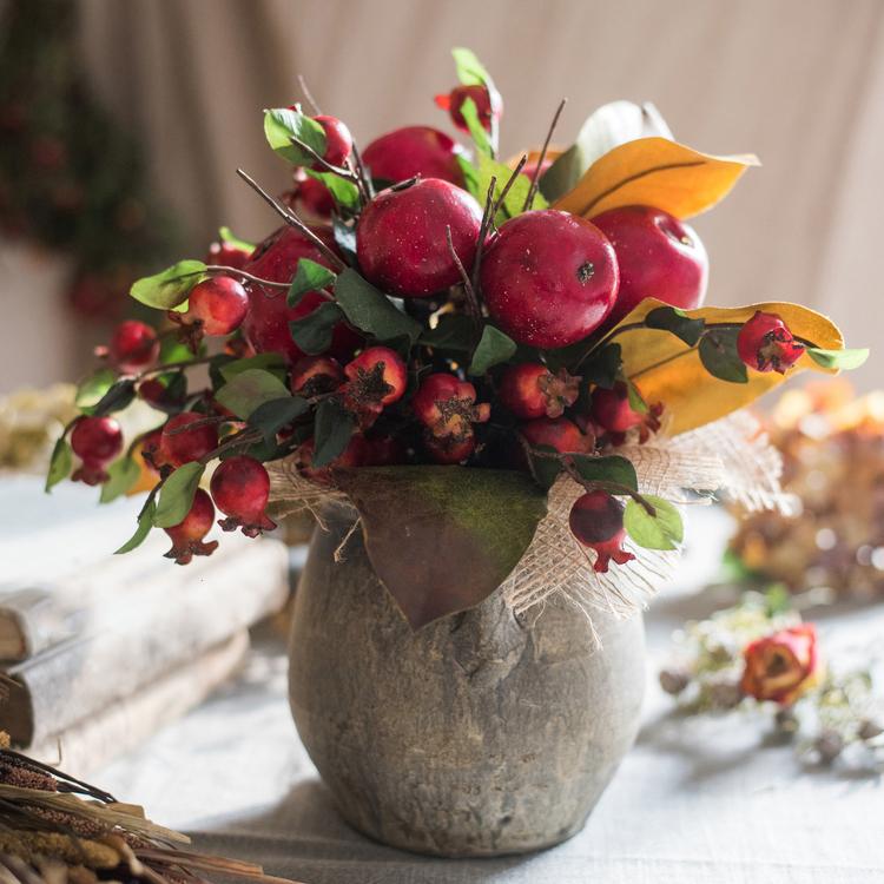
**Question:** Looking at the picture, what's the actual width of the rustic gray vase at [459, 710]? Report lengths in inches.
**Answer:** 6.3 inches.

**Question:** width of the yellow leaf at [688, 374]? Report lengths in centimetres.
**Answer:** 5.4 centimetres.

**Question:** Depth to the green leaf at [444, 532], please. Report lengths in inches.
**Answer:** 26.3 inches.

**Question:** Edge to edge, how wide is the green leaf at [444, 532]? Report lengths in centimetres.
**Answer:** 7.2 centimetres.

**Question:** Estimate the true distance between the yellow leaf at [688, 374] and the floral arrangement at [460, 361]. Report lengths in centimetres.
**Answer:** 11.9 centimetres.

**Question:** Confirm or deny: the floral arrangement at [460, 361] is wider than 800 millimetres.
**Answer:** No.

